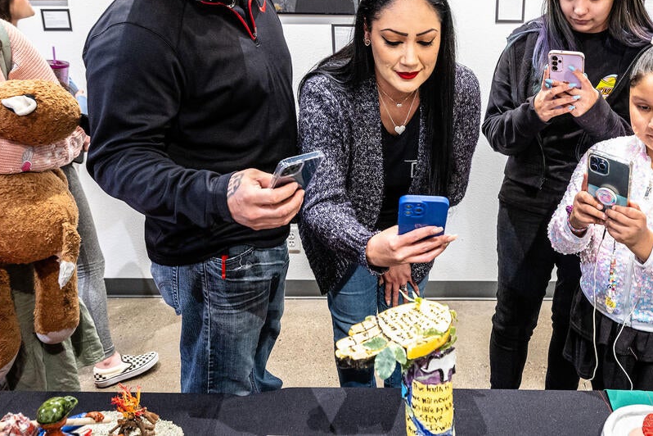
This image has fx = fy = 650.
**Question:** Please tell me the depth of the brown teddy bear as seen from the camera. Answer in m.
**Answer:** approx. 1.26 m

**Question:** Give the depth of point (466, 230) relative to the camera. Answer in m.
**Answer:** approx. 2.41 m

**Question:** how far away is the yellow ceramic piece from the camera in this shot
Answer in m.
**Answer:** approx. 0.89 m

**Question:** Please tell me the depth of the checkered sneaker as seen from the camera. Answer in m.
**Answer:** approx. 2.07 m

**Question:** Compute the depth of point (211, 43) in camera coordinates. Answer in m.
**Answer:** approx. 1.13 m

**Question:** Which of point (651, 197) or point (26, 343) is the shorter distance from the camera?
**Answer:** point (651, 197)

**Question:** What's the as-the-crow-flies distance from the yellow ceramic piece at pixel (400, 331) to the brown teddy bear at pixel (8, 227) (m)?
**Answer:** approx. 0.82 m

